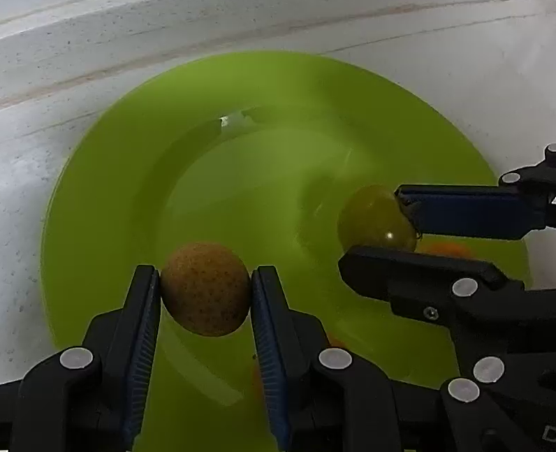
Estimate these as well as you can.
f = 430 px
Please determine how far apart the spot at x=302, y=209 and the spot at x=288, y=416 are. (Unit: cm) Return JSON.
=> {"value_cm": 12.9}
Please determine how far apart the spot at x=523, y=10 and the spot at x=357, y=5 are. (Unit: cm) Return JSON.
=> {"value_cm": 26.9}
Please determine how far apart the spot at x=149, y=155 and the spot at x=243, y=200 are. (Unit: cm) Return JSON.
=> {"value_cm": 4.7}
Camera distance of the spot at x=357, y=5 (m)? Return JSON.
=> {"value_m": 0.286}
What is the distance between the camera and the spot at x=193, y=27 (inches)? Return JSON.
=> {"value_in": 9.0}
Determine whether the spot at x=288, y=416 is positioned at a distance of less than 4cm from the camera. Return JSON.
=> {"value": false}
